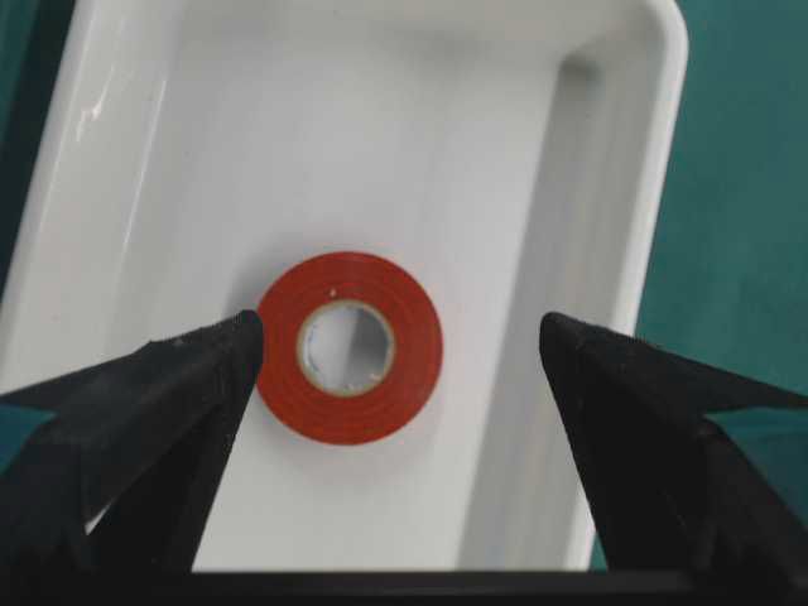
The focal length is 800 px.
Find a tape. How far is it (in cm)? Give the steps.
Location: (346, 413)
Opposite edges: (349, 253), (349, 443)
Size in pixels = 443 - 253 = 190 px
Actual size: about 7.2 cm
Distance = focal length * actual size / size in pixels = 800 * 7.2 / 190 = 30.3 cm
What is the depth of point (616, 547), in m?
0.13
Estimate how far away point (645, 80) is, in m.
0.30
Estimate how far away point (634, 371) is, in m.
0.12
